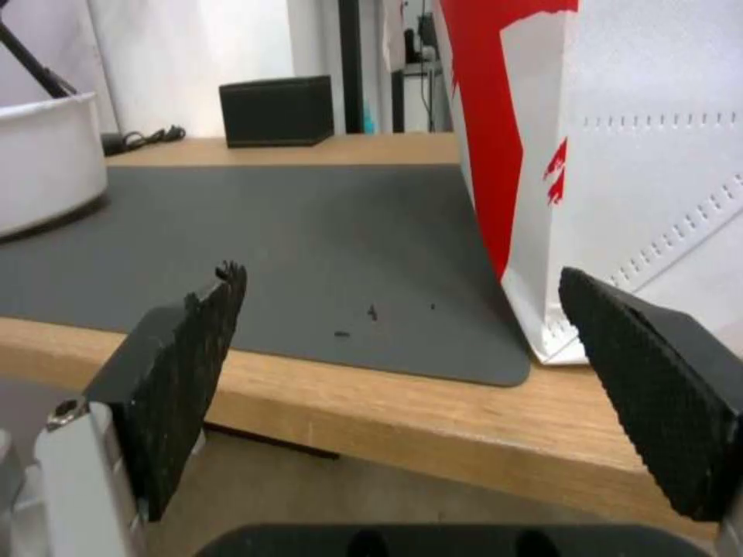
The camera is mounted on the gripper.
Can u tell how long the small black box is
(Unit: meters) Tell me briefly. It's 0.227 meters long.
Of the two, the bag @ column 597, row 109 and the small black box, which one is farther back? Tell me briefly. Farther: the small black box
